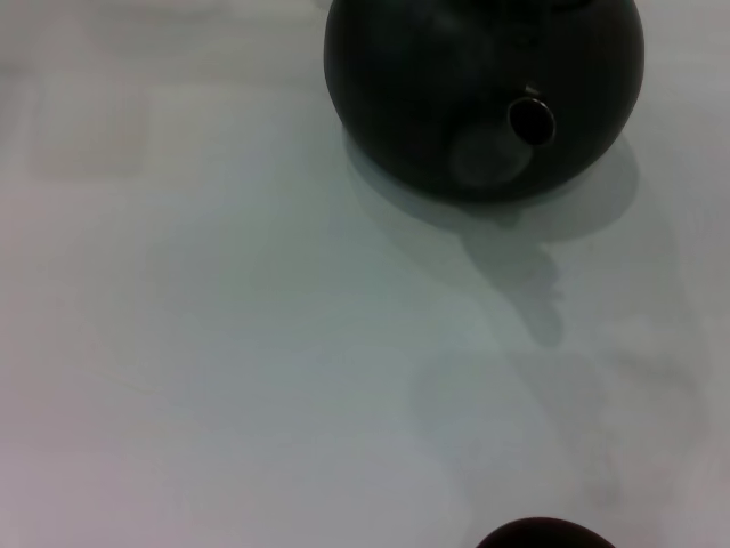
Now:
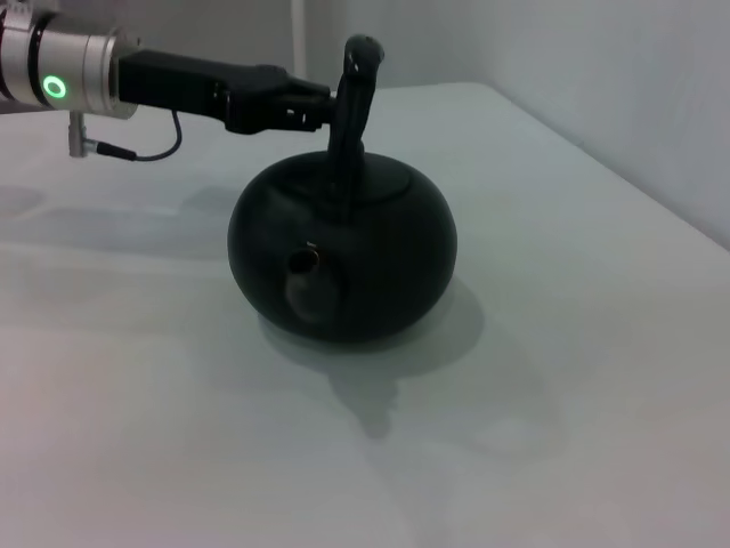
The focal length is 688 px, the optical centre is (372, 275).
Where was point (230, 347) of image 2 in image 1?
[320, 154]
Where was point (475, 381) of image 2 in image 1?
[628, 269]
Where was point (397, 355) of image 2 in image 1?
[530, 211]
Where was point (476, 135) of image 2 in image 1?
out of view
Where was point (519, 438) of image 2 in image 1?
[677, 360]
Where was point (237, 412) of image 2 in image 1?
[317, 242]
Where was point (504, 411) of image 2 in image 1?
[663, 318]
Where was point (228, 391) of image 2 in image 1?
[309, 210]
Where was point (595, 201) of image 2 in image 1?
out of view
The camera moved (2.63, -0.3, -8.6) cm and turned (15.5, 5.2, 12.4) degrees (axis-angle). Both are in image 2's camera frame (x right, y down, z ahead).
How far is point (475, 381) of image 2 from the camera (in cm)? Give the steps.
Match in image 1: (628, 269)
Lens distortion: small
Corrected for the turn = (628, 269) rotated by (-15.5, -5.2, -12.4) degrees = (577, 406)
Disparity in x = 577 - 475 = 102 px
Pixels from centre = 577 - 372 = 205 px
Depth = (focal length * move right - pixels from centre * move ahead) / disparity = (688 * 2.63 - 205 * (-8.6)) / 102 = (1809.44 - (-1763)) / 102 = 3572.44 / 102 = 35.0 cm
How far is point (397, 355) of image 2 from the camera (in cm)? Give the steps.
Match in image 1: (530, 211)
Lens distortion: small
Corrected for the turn = (530, 211) rotated by (-15.5, -5.2, -12.4) degrees = (469, 371)
Disparity in x = 469 - 397 = 72 px
Pixels from centre = 469 - 372 = 97 px
Depth = (focal length * move right - pixels from centre * move ahead) / disparity = (688 * 2.63 - 97 * (-8.6)) / 72 = (1809.44 - (-834.2)) / 72 = 2643.64 / 72 = 36.7 cm
